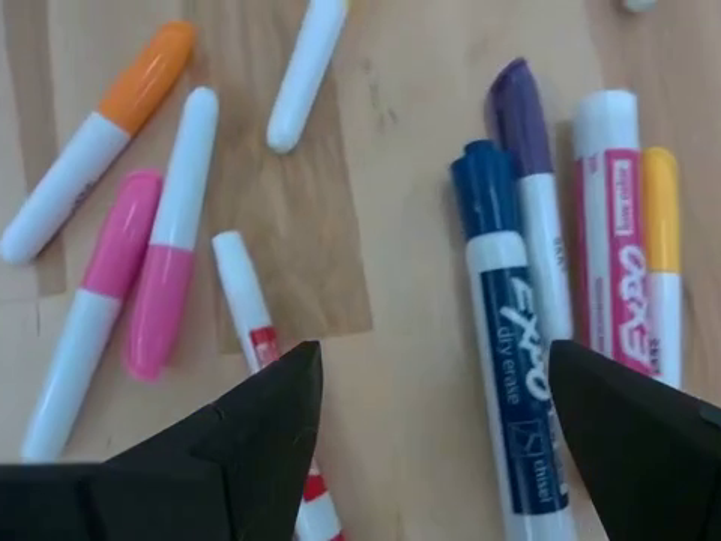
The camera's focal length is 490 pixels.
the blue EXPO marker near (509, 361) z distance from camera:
13 cm
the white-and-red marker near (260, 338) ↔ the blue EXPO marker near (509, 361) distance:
7 cm
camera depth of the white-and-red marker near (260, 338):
14 cm
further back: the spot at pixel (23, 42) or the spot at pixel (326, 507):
The spot at pixel (23, 42)
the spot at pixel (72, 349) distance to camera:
14 cm
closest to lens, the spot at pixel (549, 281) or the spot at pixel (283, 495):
The spot at pixel (283, 495)
